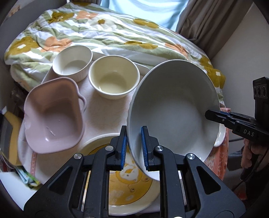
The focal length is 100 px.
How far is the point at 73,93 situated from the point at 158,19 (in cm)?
132.5

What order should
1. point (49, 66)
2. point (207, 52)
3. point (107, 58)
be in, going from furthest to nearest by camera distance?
point (207, 52) → point (49, 66) → point (107, 58)

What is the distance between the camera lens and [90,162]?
64mm

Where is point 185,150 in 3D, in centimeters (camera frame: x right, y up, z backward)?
(8.2, -7.5, -14.0)

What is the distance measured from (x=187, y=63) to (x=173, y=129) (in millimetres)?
100

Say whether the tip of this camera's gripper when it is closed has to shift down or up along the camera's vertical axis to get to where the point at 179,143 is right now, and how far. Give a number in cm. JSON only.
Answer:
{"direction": "down", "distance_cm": 2.8}

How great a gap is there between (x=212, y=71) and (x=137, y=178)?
89.0 centimetres

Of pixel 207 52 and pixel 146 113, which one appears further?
pixel 207 52

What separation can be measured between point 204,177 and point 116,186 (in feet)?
0.62

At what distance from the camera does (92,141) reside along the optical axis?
0.17m

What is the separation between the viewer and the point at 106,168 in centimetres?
5.9

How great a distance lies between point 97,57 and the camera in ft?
0.85

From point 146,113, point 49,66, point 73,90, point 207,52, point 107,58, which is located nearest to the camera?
point 146,113

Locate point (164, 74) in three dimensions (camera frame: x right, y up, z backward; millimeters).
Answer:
(41, 40, -135)

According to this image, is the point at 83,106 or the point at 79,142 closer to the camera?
the point at 83,106

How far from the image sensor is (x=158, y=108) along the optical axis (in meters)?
0.14

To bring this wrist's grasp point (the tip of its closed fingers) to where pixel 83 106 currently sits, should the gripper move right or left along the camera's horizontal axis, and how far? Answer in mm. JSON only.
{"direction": "left", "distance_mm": 88}

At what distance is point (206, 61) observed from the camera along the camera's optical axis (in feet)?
2.59

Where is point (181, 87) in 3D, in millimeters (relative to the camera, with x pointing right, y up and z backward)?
(76, 26, -153)

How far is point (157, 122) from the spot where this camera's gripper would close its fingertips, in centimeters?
3.2

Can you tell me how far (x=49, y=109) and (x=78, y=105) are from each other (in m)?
0.11

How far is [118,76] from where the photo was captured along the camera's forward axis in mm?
263

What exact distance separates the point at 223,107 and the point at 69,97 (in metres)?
0.54

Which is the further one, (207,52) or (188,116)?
(207,52)

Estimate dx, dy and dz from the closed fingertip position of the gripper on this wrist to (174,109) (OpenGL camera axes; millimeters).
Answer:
(60, 25, -16)

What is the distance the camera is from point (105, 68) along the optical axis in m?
0.24

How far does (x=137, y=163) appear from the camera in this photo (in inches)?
3.93
